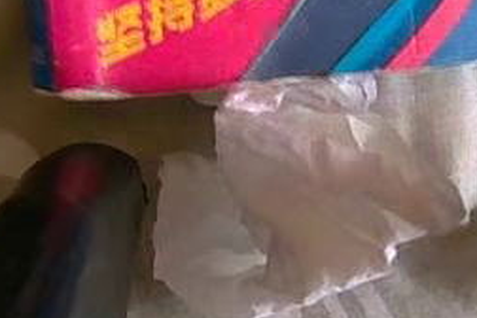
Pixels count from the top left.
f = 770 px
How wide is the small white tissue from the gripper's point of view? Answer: approximately 40 mm
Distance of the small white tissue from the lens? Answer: approximately 104 mm
